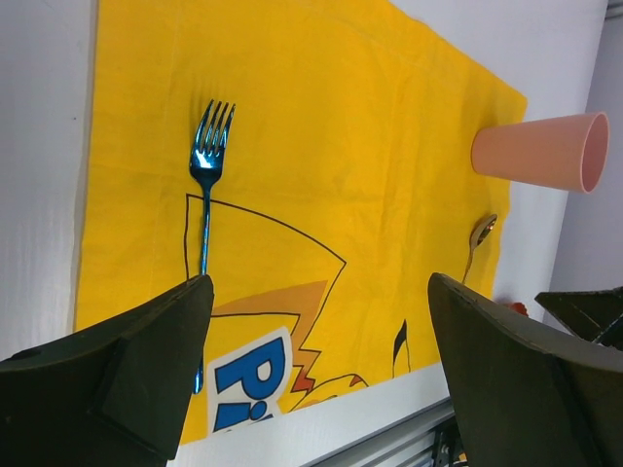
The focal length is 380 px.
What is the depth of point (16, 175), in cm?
19.9
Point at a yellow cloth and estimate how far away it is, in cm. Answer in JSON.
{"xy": [348, 195], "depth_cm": 35.5}
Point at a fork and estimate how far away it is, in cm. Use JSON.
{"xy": [208, 148], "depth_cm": 25.9}
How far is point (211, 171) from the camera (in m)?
0.264
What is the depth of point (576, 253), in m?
0.761
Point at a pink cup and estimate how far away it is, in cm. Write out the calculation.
Position in the image: (555, 153)
Edges: (540, 121), (540, 185)
Apparent span = 185 - 121 = 64 px
Actual span ≈ 7.2 cm
Depth = focal length · actual span / apparent span = 380 · 7.2 / 64 = 42.8 cm
